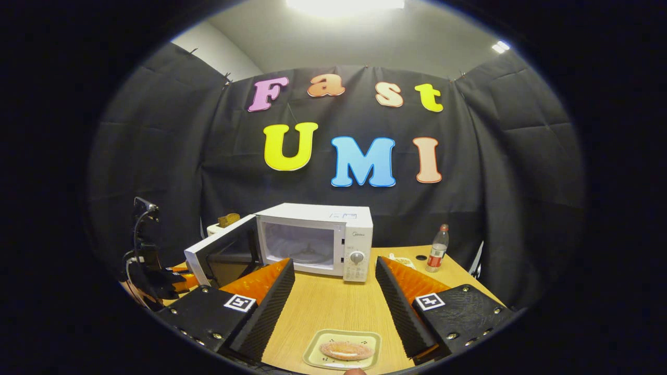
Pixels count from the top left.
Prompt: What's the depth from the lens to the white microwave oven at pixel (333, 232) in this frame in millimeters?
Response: About 479 millimeters.

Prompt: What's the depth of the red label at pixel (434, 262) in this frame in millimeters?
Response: About 464 millimeters.

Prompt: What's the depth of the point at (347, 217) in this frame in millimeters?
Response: About 533 millimeters.

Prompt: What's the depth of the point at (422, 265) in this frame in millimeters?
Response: About 536 millimeters.

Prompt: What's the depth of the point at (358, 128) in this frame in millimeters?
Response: About 852 millimeters.

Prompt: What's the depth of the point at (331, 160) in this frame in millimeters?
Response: About 871 millimeters.

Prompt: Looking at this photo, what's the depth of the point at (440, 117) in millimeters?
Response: About 783 millimeters.

